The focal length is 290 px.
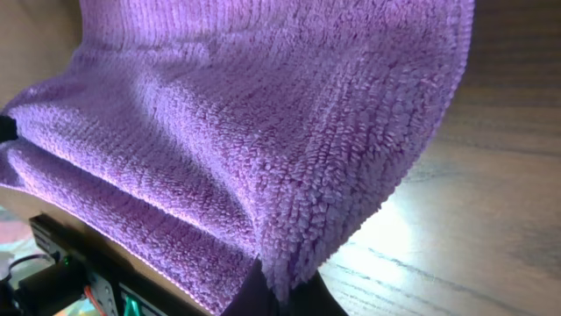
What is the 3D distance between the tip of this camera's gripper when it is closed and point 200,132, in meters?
0.082

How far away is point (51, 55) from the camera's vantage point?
334 mm

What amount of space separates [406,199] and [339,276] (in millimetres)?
74

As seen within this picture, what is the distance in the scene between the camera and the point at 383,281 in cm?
17.7

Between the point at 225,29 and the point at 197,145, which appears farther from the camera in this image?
the point at 225,29

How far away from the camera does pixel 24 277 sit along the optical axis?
37.6 centimetres

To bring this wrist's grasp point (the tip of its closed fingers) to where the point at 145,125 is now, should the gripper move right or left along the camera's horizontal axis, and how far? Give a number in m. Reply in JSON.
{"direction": "left", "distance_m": 0.086}

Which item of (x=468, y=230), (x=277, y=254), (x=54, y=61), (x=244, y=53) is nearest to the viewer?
(x=277, y=254)

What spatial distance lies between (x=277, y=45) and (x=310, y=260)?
125mm

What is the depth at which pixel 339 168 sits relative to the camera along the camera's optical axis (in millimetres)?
95

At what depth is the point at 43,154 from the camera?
0.217 m

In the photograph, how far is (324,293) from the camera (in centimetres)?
6.0

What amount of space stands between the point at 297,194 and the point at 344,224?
0.017 meters

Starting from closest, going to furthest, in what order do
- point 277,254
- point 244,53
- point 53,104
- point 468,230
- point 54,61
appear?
point 277,254
point 468,230
point 244,53
point 53,104
point 54,61

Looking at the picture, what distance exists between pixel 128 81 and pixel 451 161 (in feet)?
0.717

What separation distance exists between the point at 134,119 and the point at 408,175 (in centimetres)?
17.4

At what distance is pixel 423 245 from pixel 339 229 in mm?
96

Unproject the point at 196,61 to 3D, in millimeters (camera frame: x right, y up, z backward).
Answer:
(-53, 62, -186)

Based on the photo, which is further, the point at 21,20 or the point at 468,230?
the point at 21,20

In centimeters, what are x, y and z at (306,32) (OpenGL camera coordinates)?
(1.5, 6.8, -15.4)

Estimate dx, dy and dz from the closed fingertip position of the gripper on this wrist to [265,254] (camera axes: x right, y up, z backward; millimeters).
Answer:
(-3, 8, 16)

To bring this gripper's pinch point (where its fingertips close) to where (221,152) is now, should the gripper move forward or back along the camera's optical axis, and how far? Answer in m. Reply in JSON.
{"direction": "forward", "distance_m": 0.040}

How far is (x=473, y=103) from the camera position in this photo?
128mm

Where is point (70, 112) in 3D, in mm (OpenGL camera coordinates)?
(-153, 32, -208)

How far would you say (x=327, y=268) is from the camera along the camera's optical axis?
0.648ft

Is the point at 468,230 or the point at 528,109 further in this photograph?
the point at 468,230

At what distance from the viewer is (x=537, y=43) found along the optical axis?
0.366 feet
